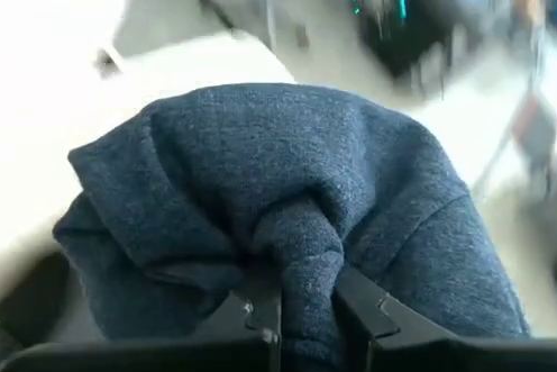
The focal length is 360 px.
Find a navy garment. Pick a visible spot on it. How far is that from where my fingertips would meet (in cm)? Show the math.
Where the fingertips would meet: at (306, 266), depth ≈ 10.9 cm
Navy garment: at (281, 175), depth ≈ 9.8 cm
Ahead = object depth − fingertip depth = 9.8 − 10.9 = -1.1 cm
Right of the fingertips ≈ -0.8 cm
Down from the fingertips ≈ -2.6 cm
Total distance = √(ahead² + right² + down²) = √((-1.1)² + (-0.8)² + (-2.6)²) = 2.9 cm
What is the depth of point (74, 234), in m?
0.120
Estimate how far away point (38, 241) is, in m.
0.362
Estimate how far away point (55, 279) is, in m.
0.353
